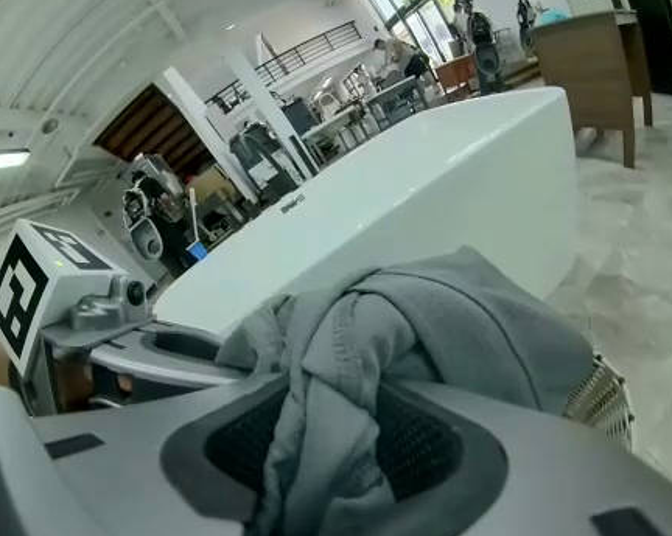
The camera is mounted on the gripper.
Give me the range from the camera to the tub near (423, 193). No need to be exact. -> 13 inches.
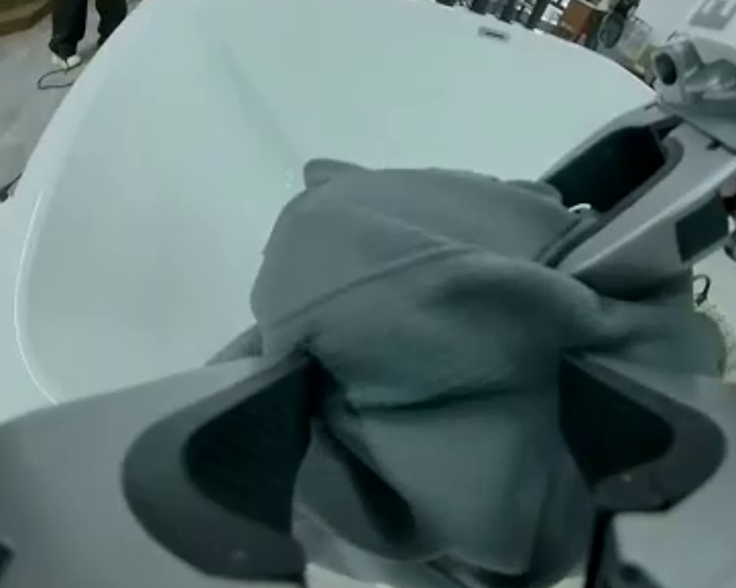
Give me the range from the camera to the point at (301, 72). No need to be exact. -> 21 inches.
